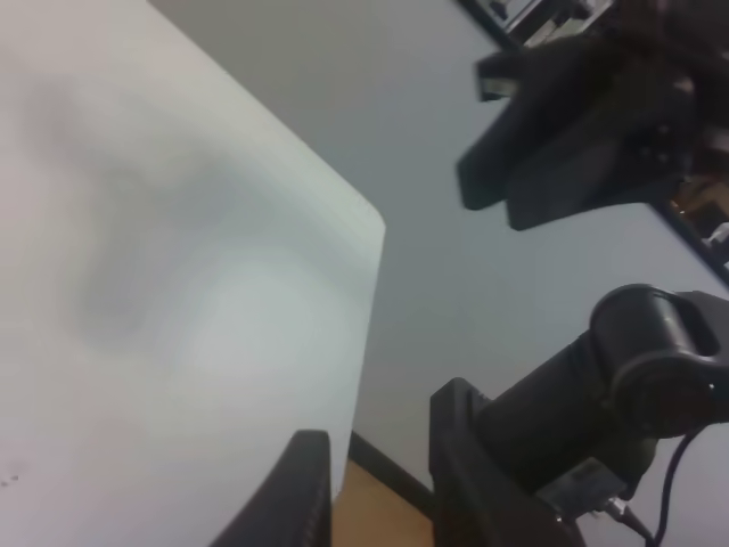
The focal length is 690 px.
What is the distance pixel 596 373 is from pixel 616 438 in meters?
0.042

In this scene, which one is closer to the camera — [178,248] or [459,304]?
[178,248]

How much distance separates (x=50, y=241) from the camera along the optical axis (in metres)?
0.366

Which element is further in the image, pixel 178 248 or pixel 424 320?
pixel 424 320

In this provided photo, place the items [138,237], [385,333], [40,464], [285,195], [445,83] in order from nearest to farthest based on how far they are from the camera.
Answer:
[40,464], [138,237], [285,195], [445,83], [385,333]

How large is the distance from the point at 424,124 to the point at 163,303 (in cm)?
77.5

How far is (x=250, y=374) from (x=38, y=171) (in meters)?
0.165

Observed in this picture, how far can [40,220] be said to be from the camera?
370 millimetres

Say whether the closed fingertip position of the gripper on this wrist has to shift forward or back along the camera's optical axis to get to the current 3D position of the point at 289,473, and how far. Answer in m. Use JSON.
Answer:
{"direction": "back", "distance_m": 0.023}

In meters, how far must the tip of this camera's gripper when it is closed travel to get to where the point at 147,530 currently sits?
0.220

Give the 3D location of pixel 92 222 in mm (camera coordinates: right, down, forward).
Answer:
(-159, -32, 397)

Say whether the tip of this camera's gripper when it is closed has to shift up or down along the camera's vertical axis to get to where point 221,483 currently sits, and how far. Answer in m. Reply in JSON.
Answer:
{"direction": "down", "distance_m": 0.072}

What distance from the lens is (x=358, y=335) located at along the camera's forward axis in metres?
0.527

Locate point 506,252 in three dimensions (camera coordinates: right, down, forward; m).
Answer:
(0.237, -0.045, 1.206)

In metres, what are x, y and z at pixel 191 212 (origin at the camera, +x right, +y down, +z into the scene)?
(-0.121, -0.045, 0.470)

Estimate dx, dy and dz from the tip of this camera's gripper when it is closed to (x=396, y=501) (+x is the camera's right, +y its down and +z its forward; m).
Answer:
(0.055, 0.463, 1.409)

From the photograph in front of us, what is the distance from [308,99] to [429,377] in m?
0.595

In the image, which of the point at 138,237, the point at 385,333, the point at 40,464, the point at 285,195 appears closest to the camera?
the point at 40,464

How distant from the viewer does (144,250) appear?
0.413m

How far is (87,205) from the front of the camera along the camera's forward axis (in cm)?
40.3

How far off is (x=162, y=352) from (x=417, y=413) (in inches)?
43.21

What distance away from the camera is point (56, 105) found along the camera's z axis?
44.0 centimetres

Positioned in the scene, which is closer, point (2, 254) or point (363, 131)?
point (2, 254)

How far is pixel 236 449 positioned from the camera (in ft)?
1.204

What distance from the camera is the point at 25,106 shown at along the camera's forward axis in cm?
42.0

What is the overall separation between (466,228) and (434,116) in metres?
0.203

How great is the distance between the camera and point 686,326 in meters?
0.416
